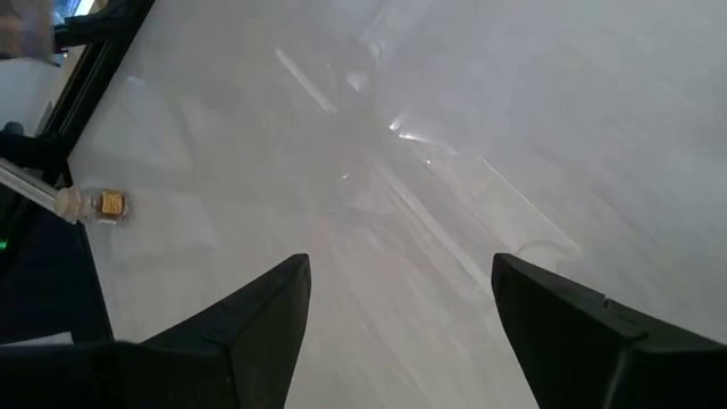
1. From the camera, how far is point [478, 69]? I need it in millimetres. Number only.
223
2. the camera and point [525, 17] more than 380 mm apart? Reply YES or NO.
NO
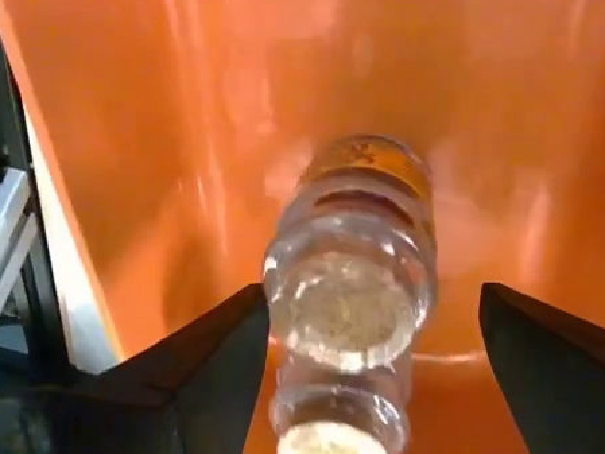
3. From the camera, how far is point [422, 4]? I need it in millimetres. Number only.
114
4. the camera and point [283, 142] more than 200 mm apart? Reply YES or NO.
NO
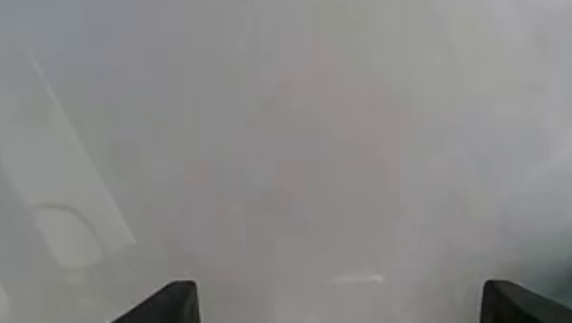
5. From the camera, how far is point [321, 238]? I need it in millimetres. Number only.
311
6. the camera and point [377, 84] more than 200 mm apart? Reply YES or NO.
YES
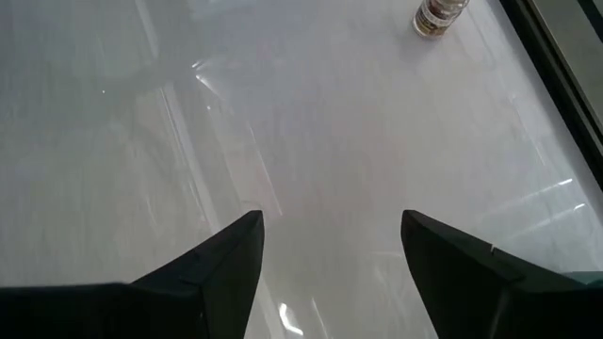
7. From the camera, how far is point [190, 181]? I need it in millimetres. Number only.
307
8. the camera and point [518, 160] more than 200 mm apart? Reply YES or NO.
YES
